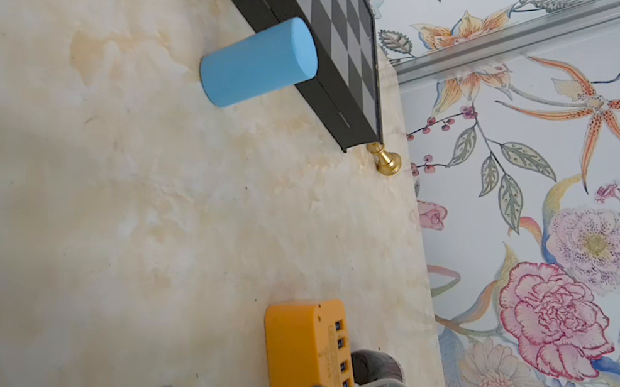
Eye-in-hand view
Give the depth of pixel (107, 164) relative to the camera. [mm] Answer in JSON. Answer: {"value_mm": 157}
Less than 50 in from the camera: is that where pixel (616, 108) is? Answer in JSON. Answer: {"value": true}
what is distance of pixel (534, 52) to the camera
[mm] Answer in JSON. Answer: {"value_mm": 776}
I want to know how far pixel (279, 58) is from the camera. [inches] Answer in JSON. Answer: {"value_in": 8.1}
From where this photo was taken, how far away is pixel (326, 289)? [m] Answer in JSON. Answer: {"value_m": 0.335}
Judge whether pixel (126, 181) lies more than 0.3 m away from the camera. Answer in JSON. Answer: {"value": false}
